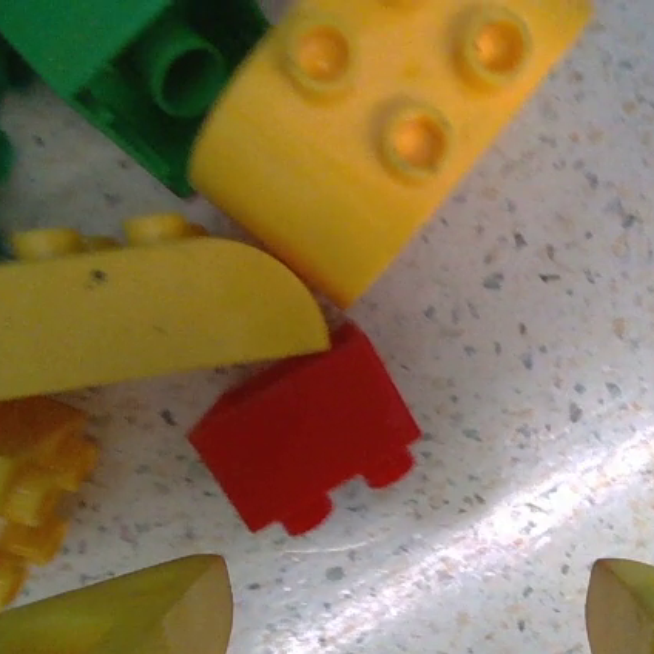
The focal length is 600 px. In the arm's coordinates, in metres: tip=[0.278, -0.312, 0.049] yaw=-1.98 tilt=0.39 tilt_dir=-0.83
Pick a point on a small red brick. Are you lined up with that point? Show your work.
Small red brick: at (304, 448)
Going straight down, the gripper lands at: (380, 509)
Offset right in the picture ≈ -0.016 m
Offset up in the picture ≈ 0.021 m
Picture right, in the arm's axes = (cos(yaw), sin(yaw)) = (cos(-1.98), sin(-1.98)) = (-0.398, -0.917)
Picture up, in the arm's axes = (-sin(yaw), cos(yaw)) = (0.917, -0.398)
Move = offset right × picture right + offset up × picture up = -0.016 × (-0.398, -0.917) + 0.021 × (0.917, -0.398) = (0.026, 0.006) m
Goal = tip + move = (0.278, -0.312) + (0.026, 0.006) = (0.304, -0.306) m
Length of the move = √(0.026² + 0.006²) = 0.027 m
Lined up (within 0.02 m)? 0.027 ≥ 0.02, so no
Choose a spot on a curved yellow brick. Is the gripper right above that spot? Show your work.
Curved yellow brick: at (108, 316)
Going straight down, the gripper lands at: (380, 509)
Offset right in the picture ≈ -0.043 m
Offset up in the picture ≈ 0.042 m
Picture right, in the arm's axes = (cos(yaw), sin(yaw)) = (cos(-1.98), sin(-1.98)) = (-0.398, -0.917)
Picture up, in the arm's axes = (-sin(yaw), cos(yaw)) = (0.917, -0.398)
Move = offset right × picture right + offset up × picture up = -0.043 × (-0.398, -0.917) + 0.042 × (0.917, -0.398) = (0.056, 0.023) m
Goal = tip + move = (0.278, -0.312) + (0.056, 0.023) = (0.334, -0.289) m
Length of the move = √(0.056² + 0.023²) = 0.061 m
Lined up (within 0.02 m)? 0.061 ≥ 0.02, so no
